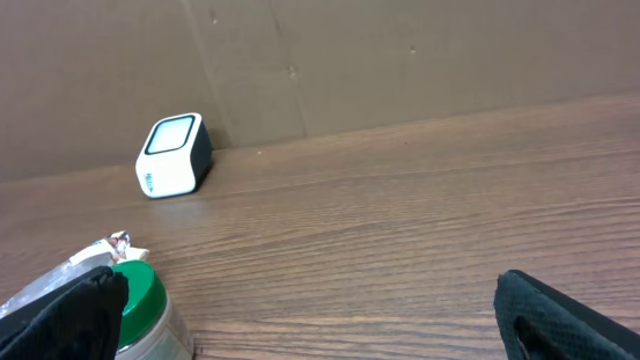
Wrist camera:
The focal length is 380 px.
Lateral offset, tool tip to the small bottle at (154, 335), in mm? left by 112
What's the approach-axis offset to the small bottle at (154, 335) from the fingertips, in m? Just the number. 0.107
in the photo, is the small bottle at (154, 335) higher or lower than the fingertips lower
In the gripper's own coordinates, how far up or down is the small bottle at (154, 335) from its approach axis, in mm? down by 151
